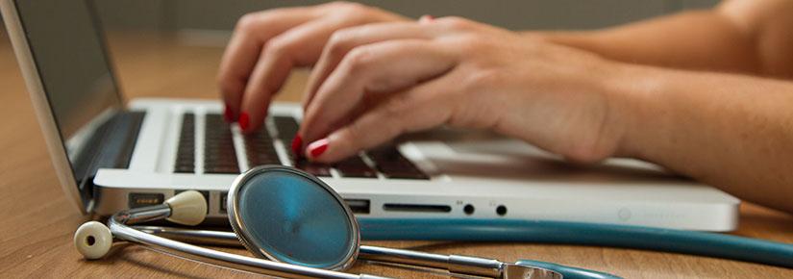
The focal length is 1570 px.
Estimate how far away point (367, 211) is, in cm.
56.2
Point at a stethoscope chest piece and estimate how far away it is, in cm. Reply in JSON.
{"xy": [292, 218], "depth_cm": 50.0}
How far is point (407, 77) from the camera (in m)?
0.66
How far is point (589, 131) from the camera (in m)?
0.65
